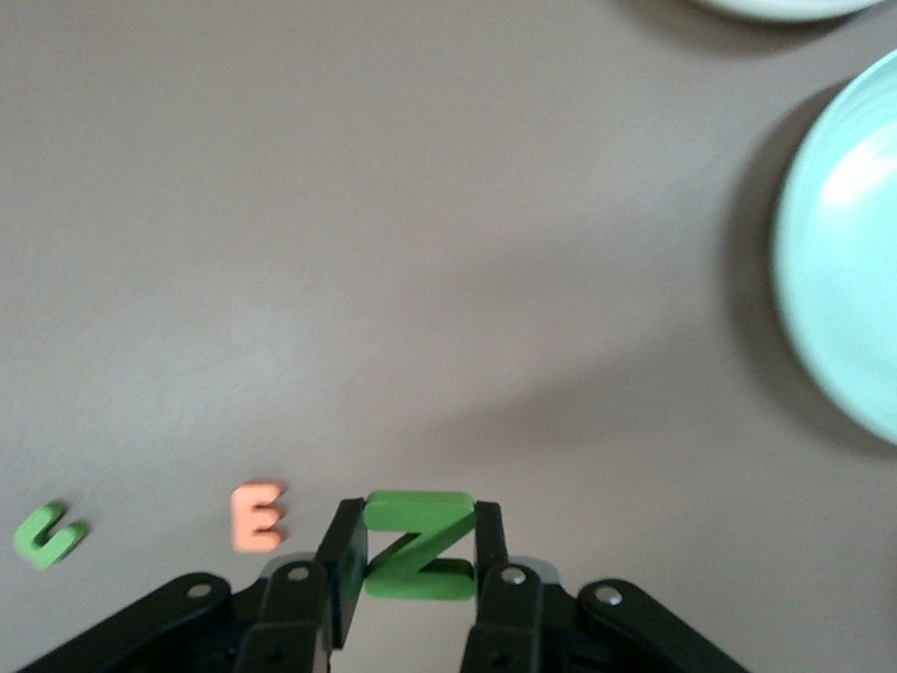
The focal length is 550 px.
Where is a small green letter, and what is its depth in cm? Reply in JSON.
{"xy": [34, 536], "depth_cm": 25.4}
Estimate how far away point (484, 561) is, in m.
0.126
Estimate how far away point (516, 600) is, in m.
0.108
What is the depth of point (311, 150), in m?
0.258
